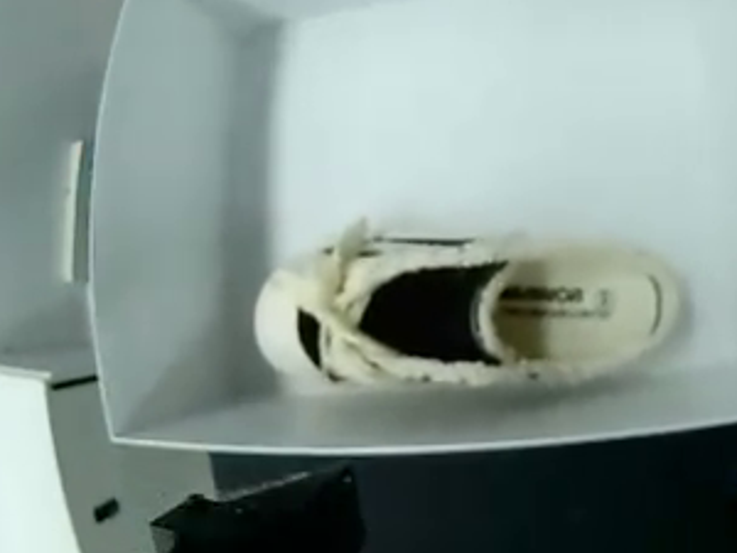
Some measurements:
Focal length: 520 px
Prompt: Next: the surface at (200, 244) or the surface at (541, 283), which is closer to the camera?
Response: surface at (541, 283)

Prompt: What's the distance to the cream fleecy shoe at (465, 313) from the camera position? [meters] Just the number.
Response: 0.273

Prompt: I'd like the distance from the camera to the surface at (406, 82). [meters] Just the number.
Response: 0.358

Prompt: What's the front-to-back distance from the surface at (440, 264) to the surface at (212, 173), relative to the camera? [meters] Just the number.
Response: 0.122

